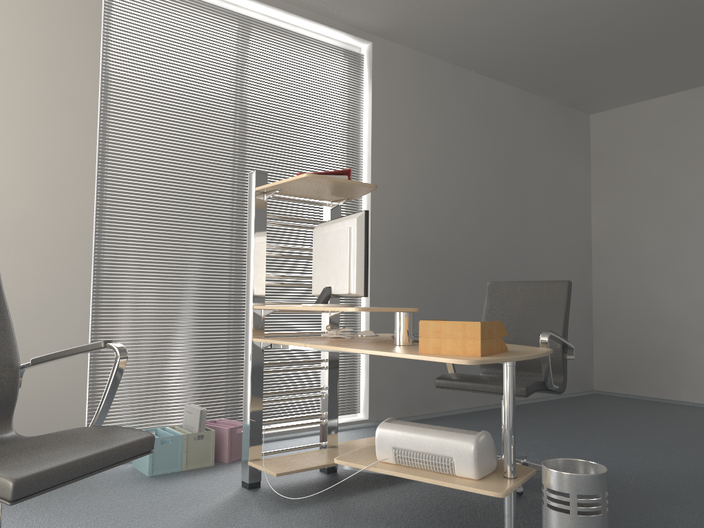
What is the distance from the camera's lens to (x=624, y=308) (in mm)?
6223

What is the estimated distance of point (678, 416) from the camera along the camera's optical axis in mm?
5069

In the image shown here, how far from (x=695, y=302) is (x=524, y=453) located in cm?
301

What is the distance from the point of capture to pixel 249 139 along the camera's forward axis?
13.4ft

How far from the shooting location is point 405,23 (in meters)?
4.53

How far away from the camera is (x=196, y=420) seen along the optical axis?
3.38m

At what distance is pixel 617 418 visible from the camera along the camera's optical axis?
4972 mm

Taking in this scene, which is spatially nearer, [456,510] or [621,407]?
[456,510]

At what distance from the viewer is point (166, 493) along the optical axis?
2.88 m

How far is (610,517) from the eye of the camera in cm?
262

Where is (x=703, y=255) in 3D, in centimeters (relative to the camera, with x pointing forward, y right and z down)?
(566, 326, -8)

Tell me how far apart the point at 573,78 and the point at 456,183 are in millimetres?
1561

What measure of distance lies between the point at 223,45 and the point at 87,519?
2.91 meters

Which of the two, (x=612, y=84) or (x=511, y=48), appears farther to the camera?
(x=612, y=84)

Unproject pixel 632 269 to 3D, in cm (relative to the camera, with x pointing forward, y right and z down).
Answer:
(618, 284, 6)

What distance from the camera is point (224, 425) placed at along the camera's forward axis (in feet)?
11.6

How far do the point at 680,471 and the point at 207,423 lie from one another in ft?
8.84

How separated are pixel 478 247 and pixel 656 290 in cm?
201

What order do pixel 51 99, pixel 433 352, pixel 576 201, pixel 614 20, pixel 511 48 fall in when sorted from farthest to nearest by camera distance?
pixel 576 201 > pixel 511 48 > pixel 614 20 > pixel 51 99 > pixel 433 352

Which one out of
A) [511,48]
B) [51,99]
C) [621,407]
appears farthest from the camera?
[621,407]

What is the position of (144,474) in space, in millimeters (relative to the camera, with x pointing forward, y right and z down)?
(3201, -1092, 1103)

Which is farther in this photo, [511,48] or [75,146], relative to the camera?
[511,48]

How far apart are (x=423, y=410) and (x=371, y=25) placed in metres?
3.01
